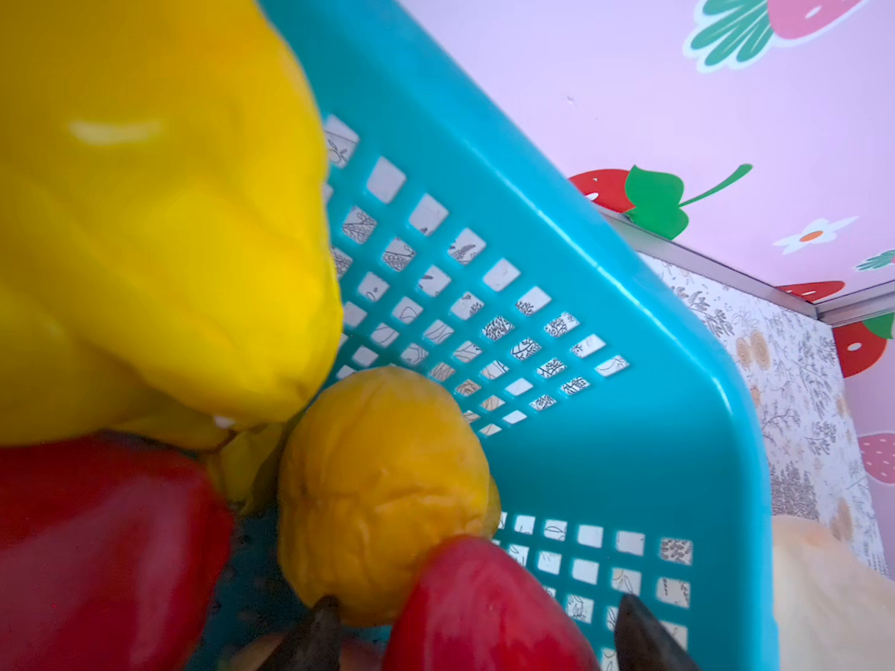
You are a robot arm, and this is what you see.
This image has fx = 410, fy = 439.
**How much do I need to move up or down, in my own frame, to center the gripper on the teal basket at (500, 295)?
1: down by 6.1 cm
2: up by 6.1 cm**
2: up by 6.1 cm

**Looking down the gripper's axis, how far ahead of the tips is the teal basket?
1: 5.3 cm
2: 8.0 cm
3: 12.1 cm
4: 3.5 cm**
4: 3.5 cm

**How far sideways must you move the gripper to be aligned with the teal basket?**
right by 0.6 cm

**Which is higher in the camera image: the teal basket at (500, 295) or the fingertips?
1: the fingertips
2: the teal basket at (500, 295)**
2: the teal basket at (500, 295)

